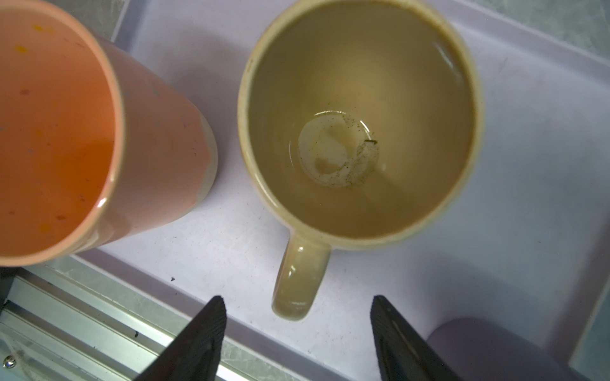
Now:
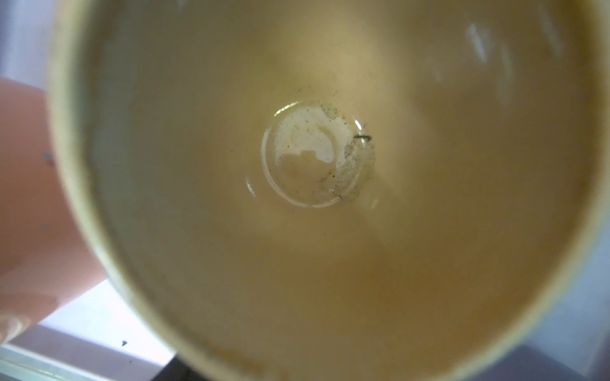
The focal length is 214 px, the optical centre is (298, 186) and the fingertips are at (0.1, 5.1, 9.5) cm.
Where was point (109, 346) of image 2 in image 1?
[161, 279]
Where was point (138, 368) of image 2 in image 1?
[182, 299]
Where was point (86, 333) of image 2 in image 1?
[145, 267]
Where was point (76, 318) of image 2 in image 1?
[139, 254]
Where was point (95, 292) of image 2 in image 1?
[157, 234]
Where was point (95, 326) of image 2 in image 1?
[152, 263]
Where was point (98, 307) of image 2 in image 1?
[156, 249]
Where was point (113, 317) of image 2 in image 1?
[167, 257]
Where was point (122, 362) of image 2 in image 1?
[170, 293]
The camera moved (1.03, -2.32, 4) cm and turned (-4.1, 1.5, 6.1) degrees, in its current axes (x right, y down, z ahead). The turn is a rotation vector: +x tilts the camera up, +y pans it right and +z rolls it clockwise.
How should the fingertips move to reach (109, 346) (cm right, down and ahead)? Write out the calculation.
Match in image 1: (161, 279)
Lens distortion: small
Without the rotation = (161, 279) rotated by (4.1, -1.5, -6.1) degrees = (167, 277)
Shift in y = 277 - 346 = -69 px
Pixels from centre = 277 - 186 = 91 px
Depth = (focal length · move down - pixels from centre · move ahead) / shift = (214 · (-2.32) - 91 · 4) / (-69) = (-496.48 - 364) / (-69) = -860.48 / (-69) = 12.5 cm
Right of the camera ≈ -11.1 cm
Down from the camera ≈ 8.8 cm
From the fingertips = (right, down, depth) - fingertips = (-11.1, 8.8, 12.5) - (0.1, 5.1, 9.5) = (-11.2, 3.7, 3.0) cm
If I closed now, would that point be between the fingertips? no
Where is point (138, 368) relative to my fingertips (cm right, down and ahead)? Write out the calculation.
Match in image 1: (182, 299)
Lens distortion: small
Without the rotation = (182, 299) rotated by (4.1, -1.5, -6.1) degrees = (191, 293)
Shift in y = 293 - 368 = -75 px
Pixels from centre = 293 - 186 = 107 px
Depth = (focal length · move down - pixels from centre · move ahead) / shift = (214 · (-2.32) - 107 · 4) / (-75) = (-496.48 - 428) / (-75) = -924.48 / (-75) = 12.3 cm
Right of the camera ≈ -9.2 cm
Down from the camera ≈ 9.8 cm
From the fingertips = (right, down, depth) - fingertips = (-9.2, 9.8, 12.3) - (0.1, 5.1, 9.5) = (-9.3, 4.7, 2.8) cm
If I closed now, would that point be between the fingertips? no
